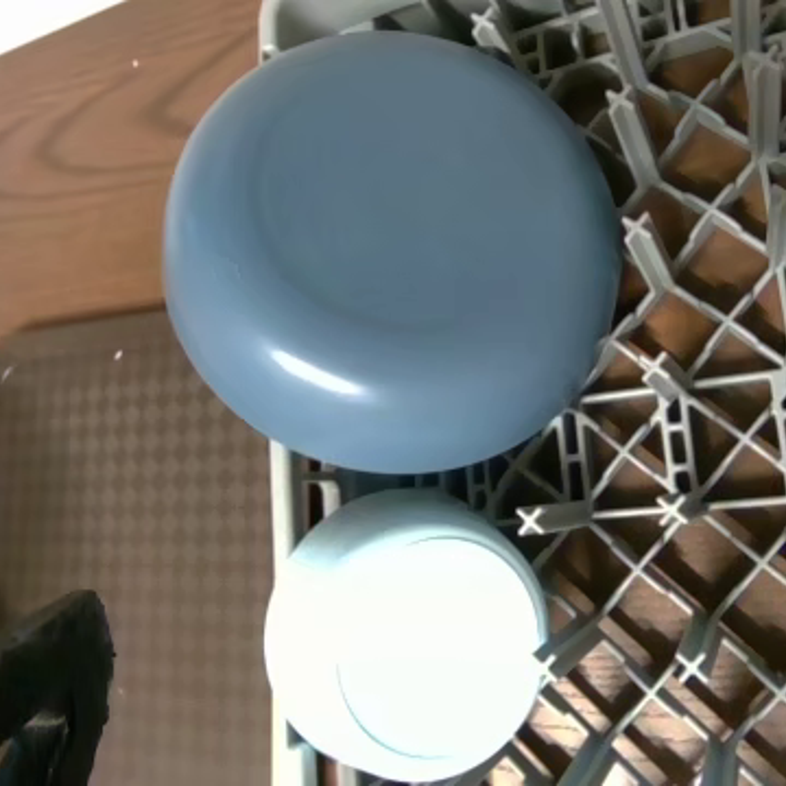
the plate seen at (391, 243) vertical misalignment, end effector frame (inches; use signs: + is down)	-0.4
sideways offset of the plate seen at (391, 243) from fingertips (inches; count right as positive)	-1.4
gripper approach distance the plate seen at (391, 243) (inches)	7.5
